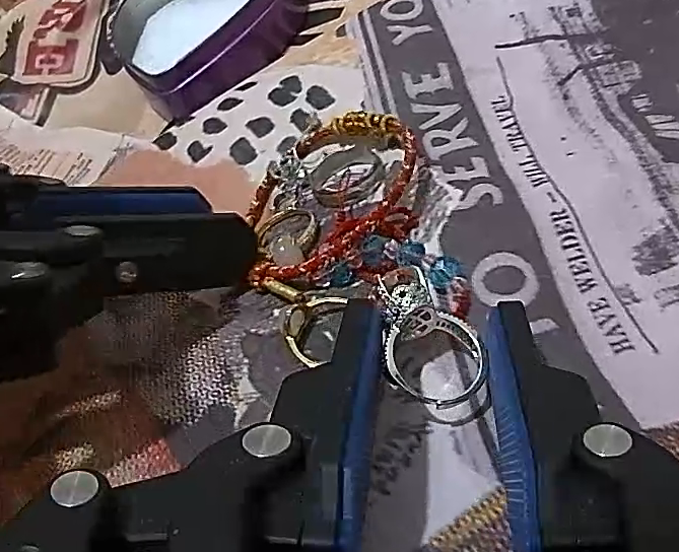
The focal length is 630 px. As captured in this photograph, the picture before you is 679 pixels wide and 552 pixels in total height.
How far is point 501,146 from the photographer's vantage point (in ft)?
0.58

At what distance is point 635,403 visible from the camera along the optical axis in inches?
4.49

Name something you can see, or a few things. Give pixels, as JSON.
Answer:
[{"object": "silver ring", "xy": [440, 330]}]

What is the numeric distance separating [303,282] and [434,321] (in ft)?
0.12

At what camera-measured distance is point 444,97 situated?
0.631 feet

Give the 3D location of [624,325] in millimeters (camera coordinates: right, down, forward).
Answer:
(63, 13, 130)

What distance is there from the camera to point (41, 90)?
340 mm

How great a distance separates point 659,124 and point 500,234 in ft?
0.23

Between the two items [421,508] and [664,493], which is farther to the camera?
[421,508]

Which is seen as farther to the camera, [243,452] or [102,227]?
[102,227]

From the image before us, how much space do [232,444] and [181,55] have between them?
0.799ft

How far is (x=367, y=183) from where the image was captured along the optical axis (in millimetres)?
177

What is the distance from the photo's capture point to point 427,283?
148 millimetres

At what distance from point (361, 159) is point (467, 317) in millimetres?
66

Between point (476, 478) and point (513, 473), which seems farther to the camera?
point (476, 478)

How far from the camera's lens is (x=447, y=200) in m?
0.17

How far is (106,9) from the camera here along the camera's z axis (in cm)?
36.2

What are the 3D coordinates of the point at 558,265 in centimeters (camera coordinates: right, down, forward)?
(5.2, -0.2, 14.5)
